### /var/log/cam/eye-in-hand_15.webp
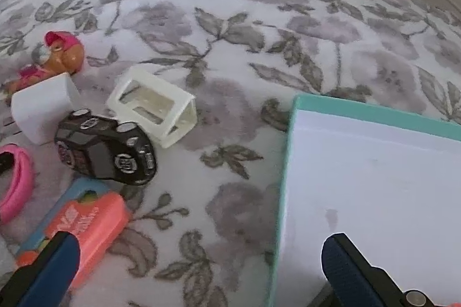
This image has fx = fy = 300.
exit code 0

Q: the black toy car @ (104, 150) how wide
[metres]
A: Approx. 0.034 metres.
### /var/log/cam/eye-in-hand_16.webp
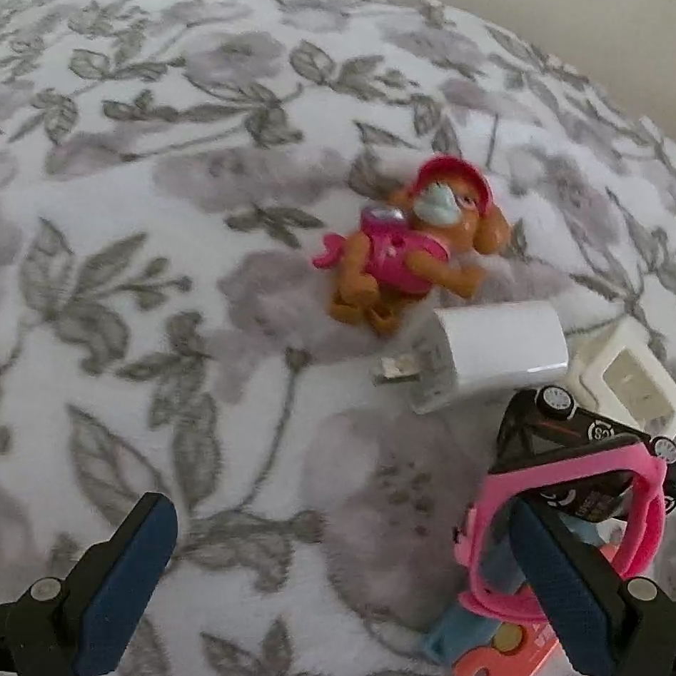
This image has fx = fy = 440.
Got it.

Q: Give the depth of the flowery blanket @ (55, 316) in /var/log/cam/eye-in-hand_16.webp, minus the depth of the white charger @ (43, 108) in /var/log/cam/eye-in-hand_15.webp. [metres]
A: -0.029 metres.
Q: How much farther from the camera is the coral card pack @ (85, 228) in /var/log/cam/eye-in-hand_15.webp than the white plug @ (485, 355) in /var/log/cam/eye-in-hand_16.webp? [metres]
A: 0.026 metres.
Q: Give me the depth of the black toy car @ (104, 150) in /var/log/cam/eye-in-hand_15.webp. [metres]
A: Approx. 0.149 metres.
